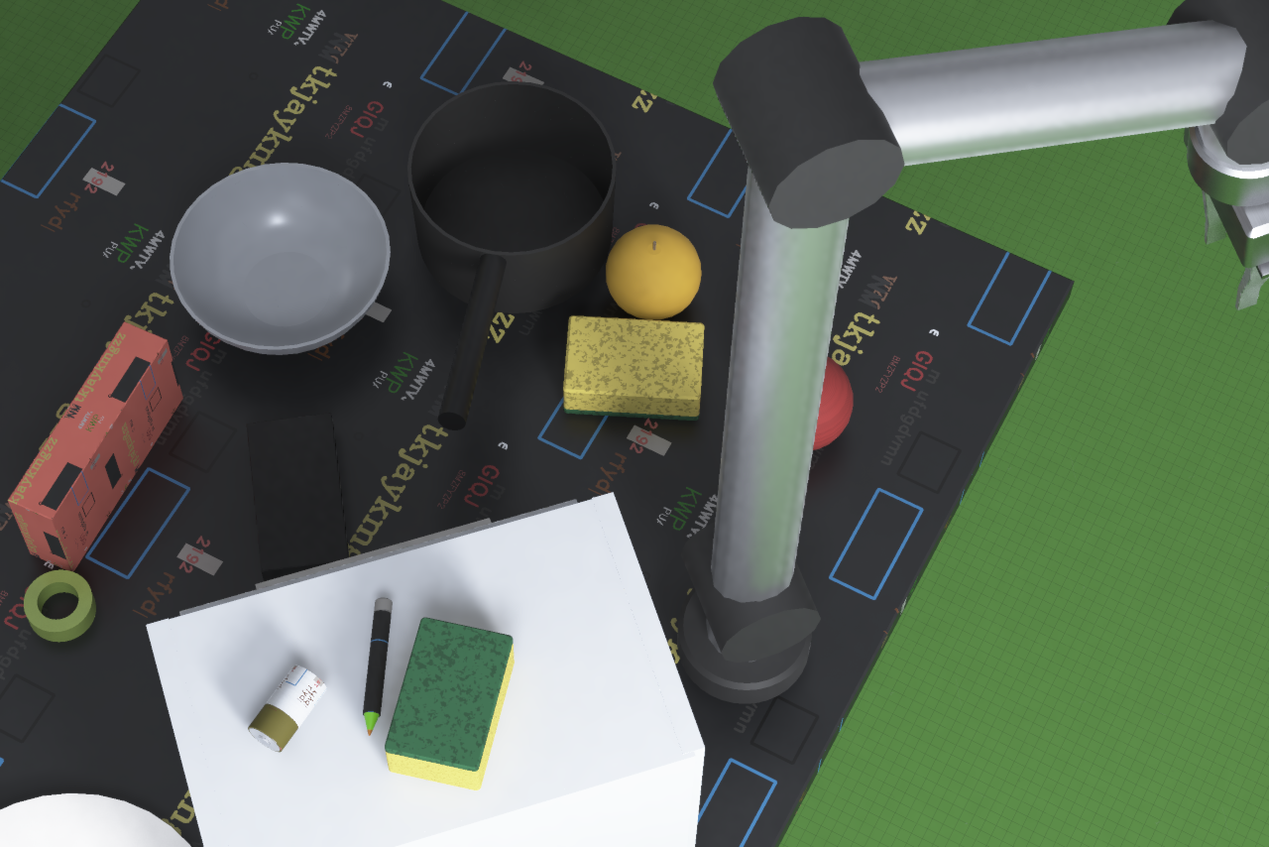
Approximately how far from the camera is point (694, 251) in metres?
2.194

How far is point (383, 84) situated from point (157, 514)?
1.471ft

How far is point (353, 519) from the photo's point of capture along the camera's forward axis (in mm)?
2135

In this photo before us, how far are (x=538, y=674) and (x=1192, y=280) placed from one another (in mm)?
1841

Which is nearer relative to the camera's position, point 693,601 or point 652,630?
point 652,630

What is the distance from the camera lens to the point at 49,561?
6.925 feet

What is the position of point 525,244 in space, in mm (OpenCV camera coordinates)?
(-91, -151, 2254)

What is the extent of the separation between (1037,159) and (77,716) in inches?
70.06

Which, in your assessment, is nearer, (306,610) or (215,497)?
(306,610)

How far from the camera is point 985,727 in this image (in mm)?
3076

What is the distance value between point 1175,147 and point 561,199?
141.8 cm

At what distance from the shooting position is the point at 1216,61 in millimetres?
1525

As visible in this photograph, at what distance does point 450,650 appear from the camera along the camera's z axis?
169.0cm

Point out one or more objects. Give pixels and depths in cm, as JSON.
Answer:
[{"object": "sponge", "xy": [634, 368], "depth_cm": 216.0}, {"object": "battery", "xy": [287, 708], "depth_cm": 168.5}]

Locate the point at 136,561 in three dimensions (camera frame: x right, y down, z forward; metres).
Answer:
(-0.393, 0.109, 2.114)

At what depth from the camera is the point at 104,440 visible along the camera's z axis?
81.16 inches

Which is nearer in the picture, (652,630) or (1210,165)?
(1210,165)

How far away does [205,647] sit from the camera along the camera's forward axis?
1732 mm
